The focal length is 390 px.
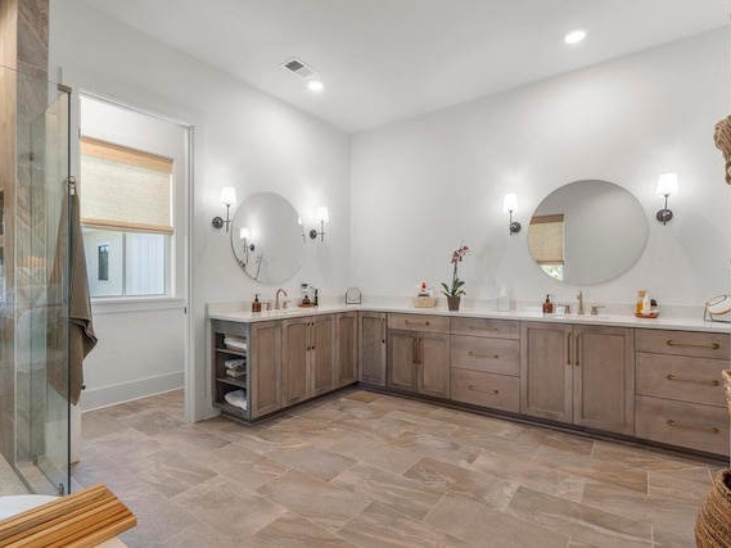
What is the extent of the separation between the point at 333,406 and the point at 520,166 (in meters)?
2.91

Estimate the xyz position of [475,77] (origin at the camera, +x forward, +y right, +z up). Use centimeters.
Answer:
(358, 102, 181)

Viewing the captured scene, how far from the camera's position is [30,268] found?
7.69 ft

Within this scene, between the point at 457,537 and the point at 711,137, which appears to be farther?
the point at 711,137

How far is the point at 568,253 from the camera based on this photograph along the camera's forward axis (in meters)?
3.47

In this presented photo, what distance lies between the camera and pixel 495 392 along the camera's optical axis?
11.0 ft

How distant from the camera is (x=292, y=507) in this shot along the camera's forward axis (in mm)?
2093

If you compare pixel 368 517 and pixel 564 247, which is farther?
pixel 564 247

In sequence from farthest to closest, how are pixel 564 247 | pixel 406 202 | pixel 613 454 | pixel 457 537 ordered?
pixel 406 202 → pixel 564 247 → pixel 613 454 → pixel 457 537

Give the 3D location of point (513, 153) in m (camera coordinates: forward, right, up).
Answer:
(3.78, 1.44, 1.18)

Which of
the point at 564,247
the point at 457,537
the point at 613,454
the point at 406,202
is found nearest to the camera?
the point at 457,537

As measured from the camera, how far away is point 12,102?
7.83 feet

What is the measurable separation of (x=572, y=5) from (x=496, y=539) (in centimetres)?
326

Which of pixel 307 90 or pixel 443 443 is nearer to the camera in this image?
pixel 443 443

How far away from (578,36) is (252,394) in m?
3.77

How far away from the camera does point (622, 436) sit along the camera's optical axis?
281 cm

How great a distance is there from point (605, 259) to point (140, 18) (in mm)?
4065

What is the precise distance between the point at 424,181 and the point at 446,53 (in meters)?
1.40

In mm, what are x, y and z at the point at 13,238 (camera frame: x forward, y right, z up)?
(2397, -2113, 216)

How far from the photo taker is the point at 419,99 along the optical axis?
4024 millimetres

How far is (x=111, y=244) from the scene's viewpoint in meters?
4.07

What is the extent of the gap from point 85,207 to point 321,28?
2751mm

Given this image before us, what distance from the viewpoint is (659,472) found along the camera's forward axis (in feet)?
7.84
